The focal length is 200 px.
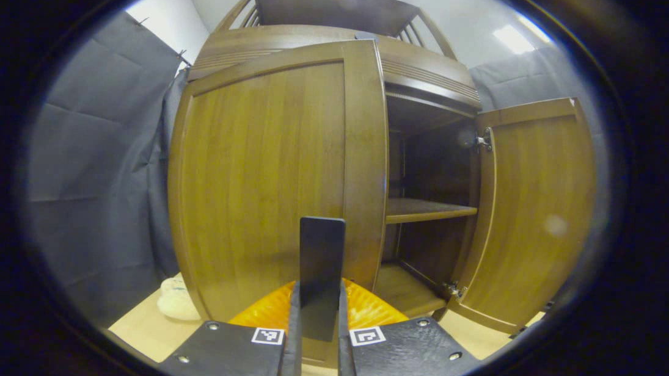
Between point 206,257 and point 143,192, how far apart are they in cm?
115.6

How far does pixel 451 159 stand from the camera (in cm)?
46.5

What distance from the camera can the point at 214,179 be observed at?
0.215 m

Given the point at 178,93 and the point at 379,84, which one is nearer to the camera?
the point at 379,84

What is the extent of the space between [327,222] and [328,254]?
0.026 m

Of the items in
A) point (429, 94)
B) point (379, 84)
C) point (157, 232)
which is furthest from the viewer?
point (157, 232)

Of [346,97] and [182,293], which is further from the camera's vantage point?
[182,293]

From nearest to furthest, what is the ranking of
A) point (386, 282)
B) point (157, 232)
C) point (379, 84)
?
point (379, 84) < point (386, 282) < point (157, 232)

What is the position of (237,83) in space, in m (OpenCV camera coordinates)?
(-0.127, -0.162, 0.207)

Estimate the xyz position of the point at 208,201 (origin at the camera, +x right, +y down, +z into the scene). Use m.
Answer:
(-0.165, 0.021, 0.217)

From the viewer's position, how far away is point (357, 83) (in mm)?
180

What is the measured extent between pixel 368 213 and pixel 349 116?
11.0 centimetres

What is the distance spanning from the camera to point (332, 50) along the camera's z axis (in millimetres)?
182

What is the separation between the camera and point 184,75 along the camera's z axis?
1034mm

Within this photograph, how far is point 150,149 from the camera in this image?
2.805ft

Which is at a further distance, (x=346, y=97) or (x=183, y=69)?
(x=183, y=69)

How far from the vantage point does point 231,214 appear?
212 mm

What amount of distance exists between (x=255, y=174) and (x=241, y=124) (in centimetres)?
7.6

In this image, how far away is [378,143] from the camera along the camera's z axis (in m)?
0.180

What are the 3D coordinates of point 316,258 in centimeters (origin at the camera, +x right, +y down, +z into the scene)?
(-1.2, 5.7, 13.0)

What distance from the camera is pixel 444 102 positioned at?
0.364 meters

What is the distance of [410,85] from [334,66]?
23.2 cm

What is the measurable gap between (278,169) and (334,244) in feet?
0.376
